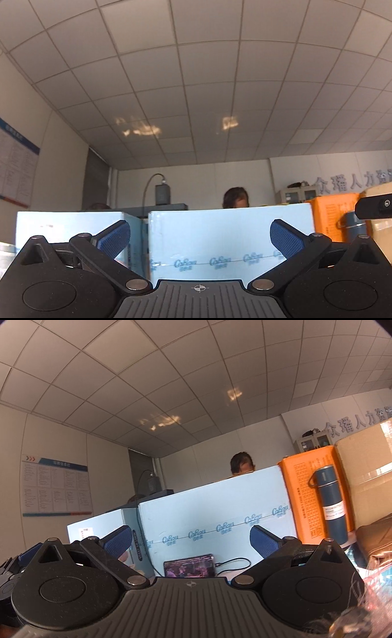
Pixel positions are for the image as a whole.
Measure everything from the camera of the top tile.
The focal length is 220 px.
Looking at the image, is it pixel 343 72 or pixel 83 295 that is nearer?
pixel 83 295

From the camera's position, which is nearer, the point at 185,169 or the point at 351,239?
the point at 351,239

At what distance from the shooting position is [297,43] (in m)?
1.771

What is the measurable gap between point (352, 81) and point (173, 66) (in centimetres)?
229.7

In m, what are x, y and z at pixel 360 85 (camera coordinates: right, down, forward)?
(2.244, -1.048, 2.207)

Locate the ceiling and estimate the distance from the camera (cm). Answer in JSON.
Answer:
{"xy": [200, 57], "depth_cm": 202.1}

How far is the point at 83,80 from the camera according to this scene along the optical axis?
213.6cm

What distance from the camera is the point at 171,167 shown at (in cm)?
460.0

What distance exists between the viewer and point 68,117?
108.17 inches

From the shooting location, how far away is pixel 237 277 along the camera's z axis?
0.466 metres

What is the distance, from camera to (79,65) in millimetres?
1930

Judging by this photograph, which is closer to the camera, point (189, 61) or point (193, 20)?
point (193, 20)

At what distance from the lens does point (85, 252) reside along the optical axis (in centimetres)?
7.7

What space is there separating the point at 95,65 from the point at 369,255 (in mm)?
2464

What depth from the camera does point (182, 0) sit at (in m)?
1.398

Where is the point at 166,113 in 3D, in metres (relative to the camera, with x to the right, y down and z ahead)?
(-0.404, -0.631, 2.883)

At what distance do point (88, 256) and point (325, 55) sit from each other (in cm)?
259.3

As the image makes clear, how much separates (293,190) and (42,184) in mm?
4113
